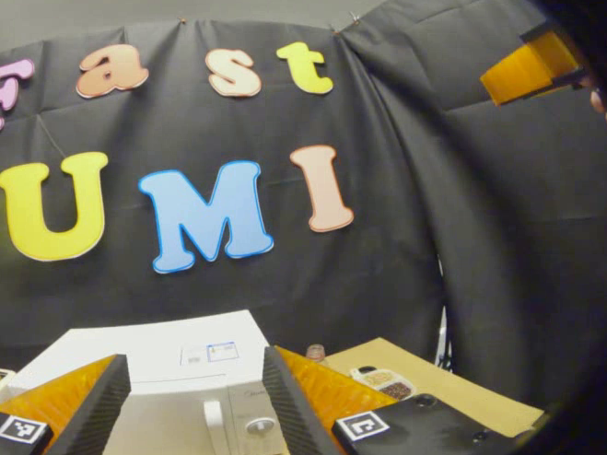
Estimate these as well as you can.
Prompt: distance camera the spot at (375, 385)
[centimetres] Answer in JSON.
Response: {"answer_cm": 62.4}

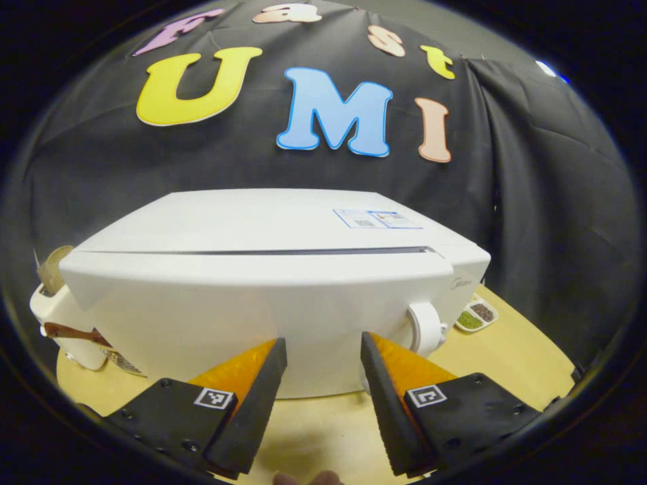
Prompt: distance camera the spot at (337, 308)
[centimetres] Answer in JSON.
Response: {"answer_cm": 14.4}

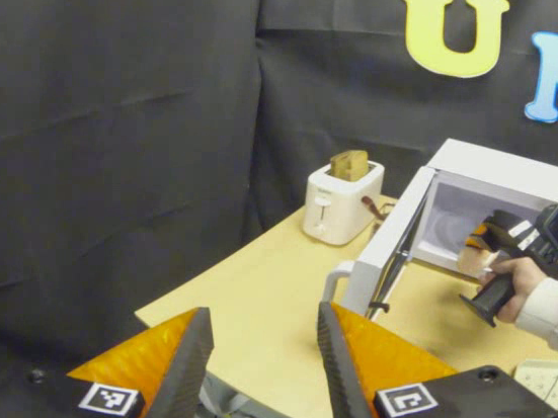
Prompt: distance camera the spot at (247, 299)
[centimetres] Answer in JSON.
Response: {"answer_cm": 63.0}

